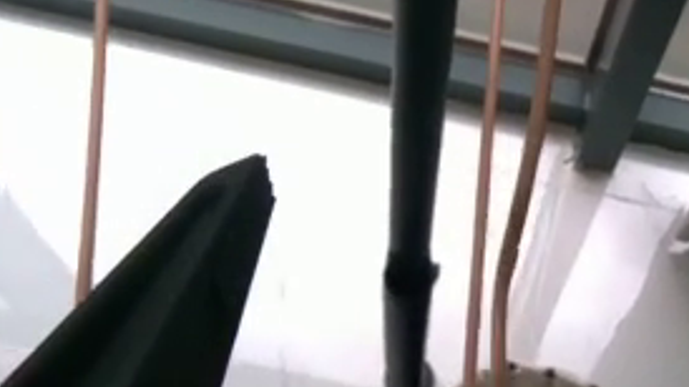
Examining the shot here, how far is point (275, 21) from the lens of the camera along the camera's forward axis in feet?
4.427

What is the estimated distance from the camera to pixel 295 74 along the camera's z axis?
4.464 feet

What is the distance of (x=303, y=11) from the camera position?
4.450ft

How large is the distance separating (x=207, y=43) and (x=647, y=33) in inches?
28.21

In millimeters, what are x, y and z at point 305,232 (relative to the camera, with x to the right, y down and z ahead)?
(-50, 58, 1237)

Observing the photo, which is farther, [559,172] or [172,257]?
[559,172]

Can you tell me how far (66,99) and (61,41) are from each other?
0.111 m

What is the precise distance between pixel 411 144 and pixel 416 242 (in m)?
0.075

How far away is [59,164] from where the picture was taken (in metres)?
1.308

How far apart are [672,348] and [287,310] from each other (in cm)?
55.6

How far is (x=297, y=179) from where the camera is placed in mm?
1276

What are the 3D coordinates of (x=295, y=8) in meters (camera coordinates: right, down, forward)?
(-0.071, -0.298, 1.358)

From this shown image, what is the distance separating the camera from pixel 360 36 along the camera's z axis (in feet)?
4.363

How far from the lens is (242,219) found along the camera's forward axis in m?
0.207

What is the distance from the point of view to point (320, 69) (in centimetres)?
135.5

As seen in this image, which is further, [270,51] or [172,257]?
[270,51]

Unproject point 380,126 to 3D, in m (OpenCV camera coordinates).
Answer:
(0.064, -0.105, 1.310)

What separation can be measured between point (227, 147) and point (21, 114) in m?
0.312

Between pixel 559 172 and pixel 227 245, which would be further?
pixel 559 172

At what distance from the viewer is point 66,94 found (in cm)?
136.2

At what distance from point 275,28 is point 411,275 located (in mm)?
980
